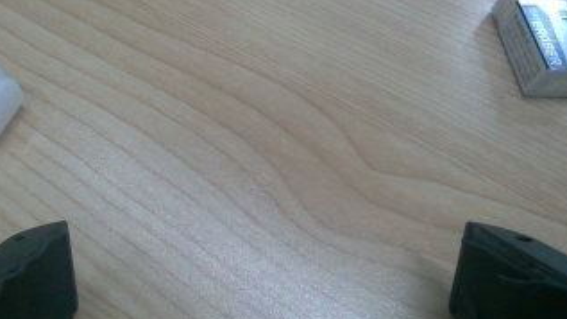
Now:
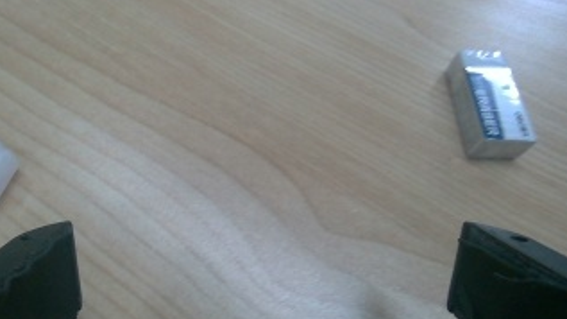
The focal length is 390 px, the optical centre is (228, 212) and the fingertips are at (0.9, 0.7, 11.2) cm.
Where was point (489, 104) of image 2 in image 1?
[548, 35]
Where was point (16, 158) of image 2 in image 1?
[21, 91]
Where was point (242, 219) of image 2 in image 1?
[276, 156]
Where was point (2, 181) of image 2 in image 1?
[5, 114]
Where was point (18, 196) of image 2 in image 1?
[23, 133]
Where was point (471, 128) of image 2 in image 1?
[527, 62]
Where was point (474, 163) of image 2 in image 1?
[531, 102]
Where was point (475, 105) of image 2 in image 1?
[531, 37]
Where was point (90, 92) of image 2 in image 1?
[103, 30]
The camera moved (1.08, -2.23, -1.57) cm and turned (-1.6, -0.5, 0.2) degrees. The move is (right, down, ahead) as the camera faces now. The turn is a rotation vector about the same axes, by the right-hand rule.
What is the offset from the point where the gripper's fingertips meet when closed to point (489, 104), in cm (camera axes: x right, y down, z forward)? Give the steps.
Same point in image 1: (548, 35)
Lens distortion: small
With the camera's turn undone = (548, 35) rotated by (1.6, 0.5, -0.2) degrees = (557, 19)
Disparity in y = 19 − 104 = -85 px
Pixels from centre = 19 − 212 = -193 px
Depth = (focal length × move down − pixels from centre × move ahead) / disparity = (390 × (-2.23) − (-193) × (-1.57)) / (-85) = (-869.7 − 303.01) / (-85) = -1172.71 / (-85) = 13.8 cm
Right of the camera = (x − centre x) × depth / focal length = (489 − 228) × 13.8 / 390 = 9.2 cm
Down from the camera = (y − centre y) × depth / focal length = (104 − 212) × 13.8 / 390 = -3.8 cm
From the fingertips = (right, down, depth) − fingertips = (9.2, -3.8, 13.8) − (0.9, 0.7, 11.2) = (8.3, -4.5, 2.6) cm
Between the fingers? no
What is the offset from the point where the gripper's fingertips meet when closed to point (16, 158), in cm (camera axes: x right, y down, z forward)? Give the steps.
Same point in image 1: (21, 91)
Lens distortion: small
With the camera's turn undone = (21, 91) rotated by (1.6, 0.5, -0.2) degrees = (23, 80)
Disparity in y = 80 − 158 = -78 px
Pixels from centre = 80 − 212 = -132 px
Depth = (focal length × move down − pixels from centre × move ahead) / disparity = (390 × (-2.23) − (-132) × (-1.57)) / (-78) = (-869.7 − 207.24) / (-78) = -1076.94 / (-78) = 13.8 cm
Right of the camera = (x − centre x) × depth / focal length = (16 − 228) × 13.8 / 390 = -7.5 cm
Down from the camera = (y − centre y) × depth / focal length = (158 − 212) × 13.8 / 390 = -1.9 cm
From the fingertips = (right, down, depth) − fingertips = (-7.5, -1.9, 13.8) − (0.9, 0.7, 11.2) = (-8.4, -2.6, 2.6) cm
Between the fingers? no
